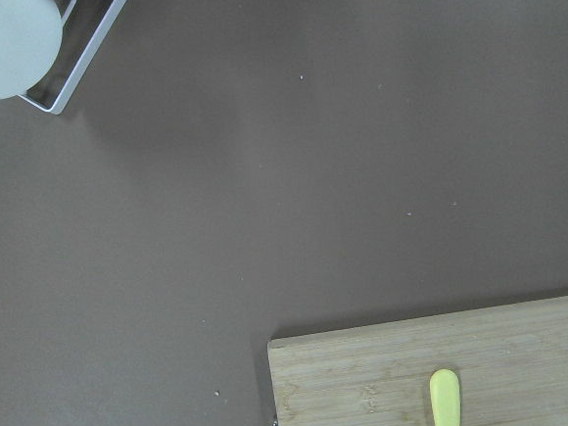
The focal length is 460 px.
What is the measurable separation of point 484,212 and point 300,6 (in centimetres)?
21.4

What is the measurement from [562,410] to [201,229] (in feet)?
1.02

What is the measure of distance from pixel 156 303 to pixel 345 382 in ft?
0.53

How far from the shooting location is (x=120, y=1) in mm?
344

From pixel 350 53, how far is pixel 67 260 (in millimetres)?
276

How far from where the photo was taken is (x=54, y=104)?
0.34 metres

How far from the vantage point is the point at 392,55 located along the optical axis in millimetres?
353

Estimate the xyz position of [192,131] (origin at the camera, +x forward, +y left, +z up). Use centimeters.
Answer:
(35.4, 7.1, 6.3)

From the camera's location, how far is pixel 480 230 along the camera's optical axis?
0.36m

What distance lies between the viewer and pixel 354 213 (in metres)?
0.36

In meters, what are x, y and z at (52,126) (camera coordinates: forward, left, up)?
(0.353, 0.181, 0.067)

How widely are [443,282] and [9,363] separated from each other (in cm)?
35.4

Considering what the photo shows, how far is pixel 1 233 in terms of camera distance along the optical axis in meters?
0.36

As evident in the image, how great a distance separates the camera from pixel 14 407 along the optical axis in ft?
1.20

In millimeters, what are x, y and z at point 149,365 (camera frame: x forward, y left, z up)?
(364, 108, -123)

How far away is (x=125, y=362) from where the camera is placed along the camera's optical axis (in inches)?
14.33

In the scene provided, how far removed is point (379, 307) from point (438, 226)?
78 mm

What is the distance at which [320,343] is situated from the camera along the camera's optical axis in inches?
13.78
